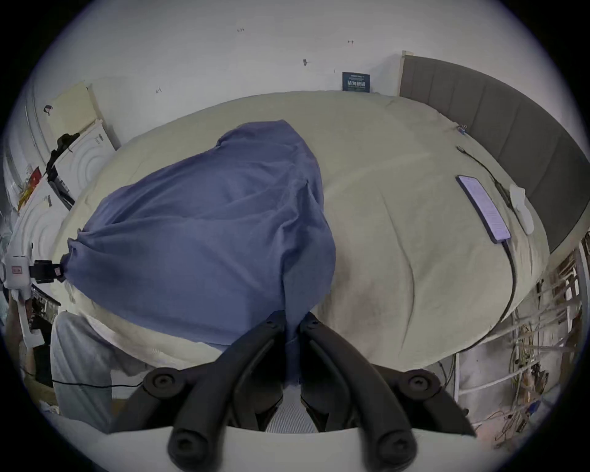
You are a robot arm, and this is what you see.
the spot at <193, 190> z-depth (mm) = 248
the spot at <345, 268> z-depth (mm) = 175
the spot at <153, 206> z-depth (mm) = 240
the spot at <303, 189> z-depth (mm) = 206
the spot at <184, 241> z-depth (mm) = 201
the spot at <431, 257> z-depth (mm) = 170
